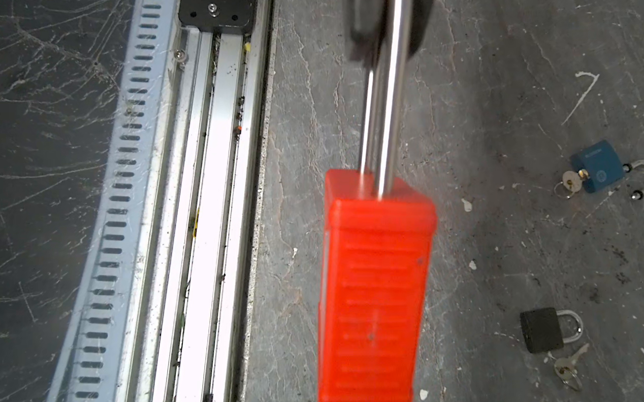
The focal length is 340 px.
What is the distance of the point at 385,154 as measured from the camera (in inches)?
2.61

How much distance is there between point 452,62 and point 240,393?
1.160 feet

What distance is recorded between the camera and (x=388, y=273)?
0.209 ft

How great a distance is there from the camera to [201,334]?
29.8 cm

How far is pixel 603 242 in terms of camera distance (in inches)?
11.67

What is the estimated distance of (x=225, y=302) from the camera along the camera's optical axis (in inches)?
11.95

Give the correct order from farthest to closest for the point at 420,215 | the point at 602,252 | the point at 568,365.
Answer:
the point at 602,252 → the point at 568,365 → the point at 420,215

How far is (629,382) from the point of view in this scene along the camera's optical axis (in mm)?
271

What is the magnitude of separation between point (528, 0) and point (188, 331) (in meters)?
0.45

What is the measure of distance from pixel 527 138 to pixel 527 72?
68 mm

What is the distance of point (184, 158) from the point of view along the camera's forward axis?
1.090 feet

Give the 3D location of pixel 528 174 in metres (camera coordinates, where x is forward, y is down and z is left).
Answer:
(0.314, -0.024, -0.199)

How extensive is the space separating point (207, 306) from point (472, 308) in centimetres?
23.1

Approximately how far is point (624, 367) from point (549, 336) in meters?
0.08

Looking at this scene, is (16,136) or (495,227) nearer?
(495,227)

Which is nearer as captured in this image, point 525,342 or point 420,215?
point 420,215

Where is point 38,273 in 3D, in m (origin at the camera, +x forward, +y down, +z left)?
(0.313, 0.059, 0.238)

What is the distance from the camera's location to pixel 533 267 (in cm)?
29.5

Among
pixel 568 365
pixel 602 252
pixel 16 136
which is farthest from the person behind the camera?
pixel 16 136

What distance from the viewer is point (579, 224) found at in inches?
11.86

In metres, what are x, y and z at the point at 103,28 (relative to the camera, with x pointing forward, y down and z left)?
(0.362, -0.158, 0.210)

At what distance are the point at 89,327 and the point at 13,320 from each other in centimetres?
6.2

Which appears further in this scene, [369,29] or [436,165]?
[436,165]
